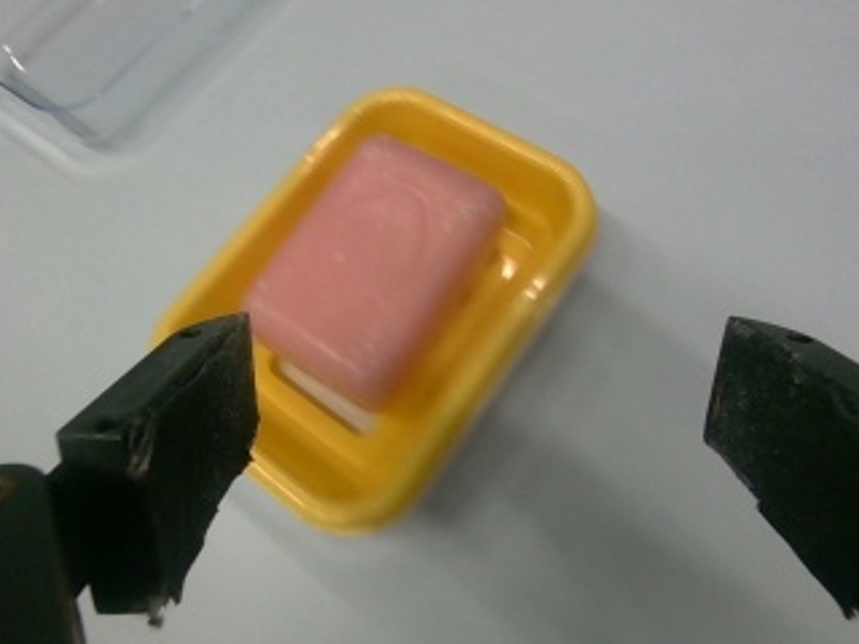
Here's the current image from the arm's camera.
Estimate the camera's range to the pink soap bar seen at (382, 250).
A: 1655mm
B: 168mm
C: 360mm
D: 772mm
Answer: B
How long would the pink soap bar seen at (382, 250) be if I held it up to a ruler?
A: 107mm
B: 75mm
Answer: B
